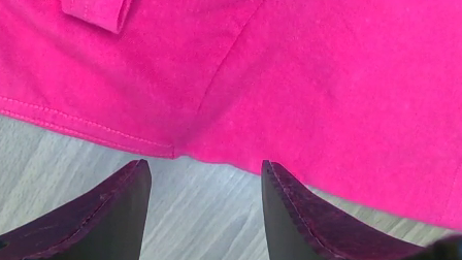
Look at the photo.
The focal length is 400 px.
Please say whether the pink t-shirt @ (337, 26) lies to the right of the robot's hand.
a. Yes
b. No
a. Yes
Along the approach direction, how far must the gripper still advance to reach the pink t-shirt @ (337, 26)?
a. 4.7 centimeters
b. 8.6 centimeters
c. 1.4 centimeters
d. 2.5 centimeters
b. 8.6 centimeters
